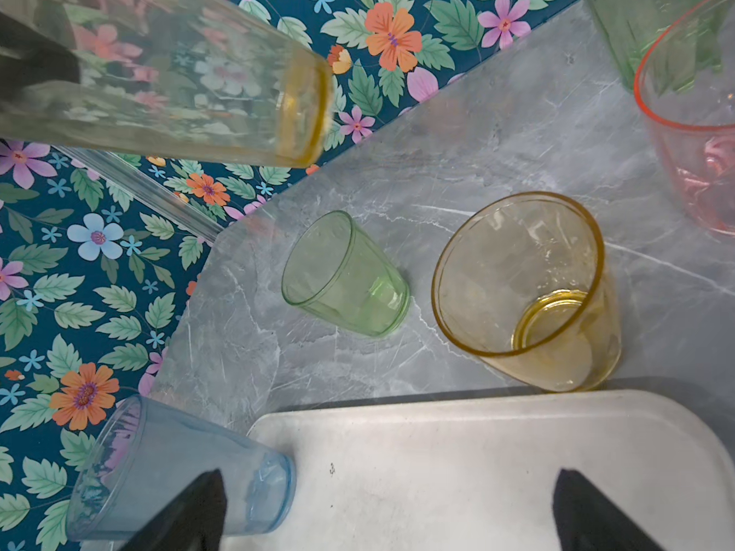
Tell me if the short green tumbler is up or down from the tray at (x=418, y=530) in this photo.
A: up
B: down
Answer: A: up
In this photo, is the tray at (x=418, y=530) on the right or the left side of the gripper?
A: left
B: right
Answer: B: right
Is the short green tumbler to be moved right or left in the image to line up with the gripper, which stays still?
A: left
B: right
Answer: B: right
